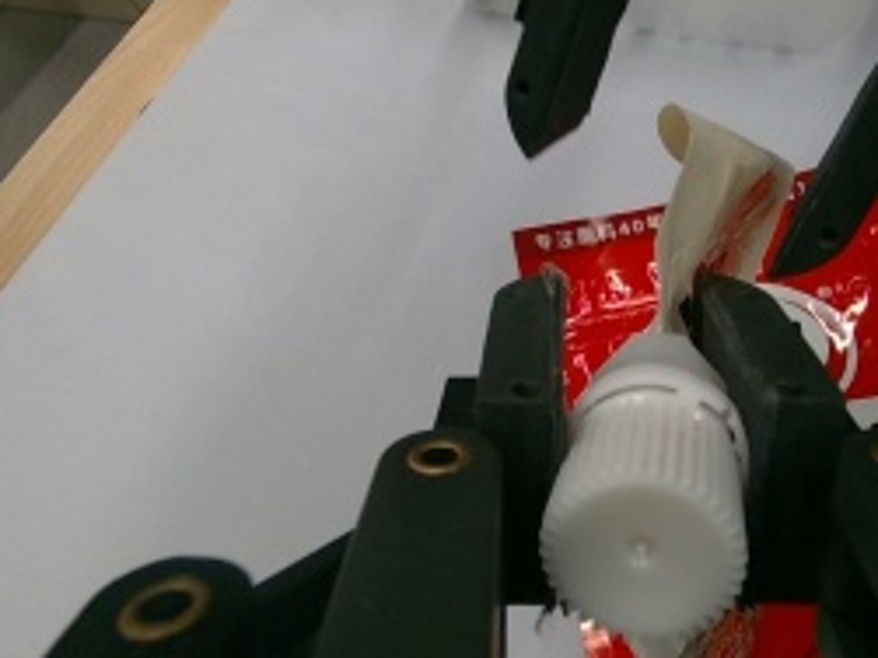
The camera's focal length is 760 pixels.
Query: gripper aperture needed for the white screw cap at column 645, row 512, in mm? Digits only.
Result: 18
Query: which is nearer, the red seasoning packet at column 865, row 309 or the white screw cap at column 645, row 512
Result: white screw cap
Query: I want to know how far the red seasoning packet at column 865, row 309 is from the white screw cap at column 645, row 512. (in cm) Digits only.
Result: 24
